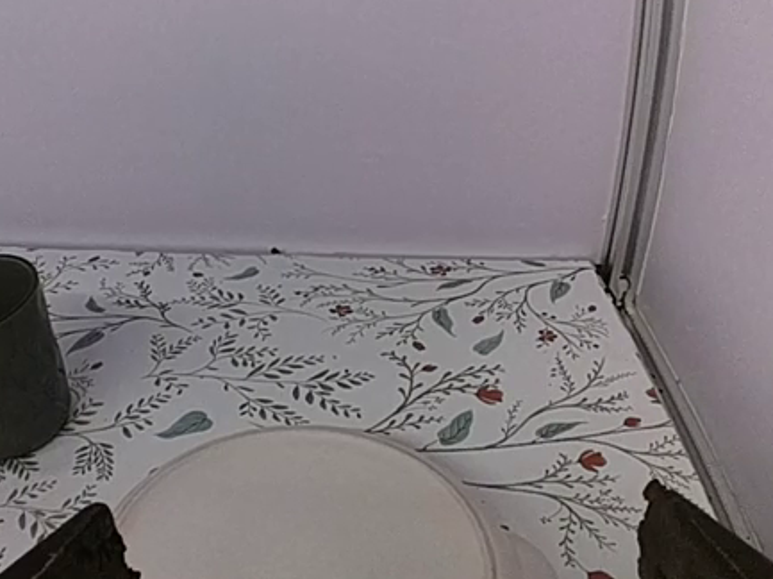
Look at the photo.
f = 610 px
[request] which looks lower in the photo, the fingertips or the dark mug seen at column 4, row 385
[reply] The fingertips are lower in the photo.
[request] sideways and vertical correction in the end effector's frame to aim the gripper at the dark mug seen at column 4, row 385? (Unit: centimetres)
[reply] You'd move 18.4 centimetres left and 9.3 centimetres down.
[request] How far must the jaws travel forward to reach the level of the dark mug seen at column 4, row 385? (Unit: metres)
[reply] 0.139 metres forward.
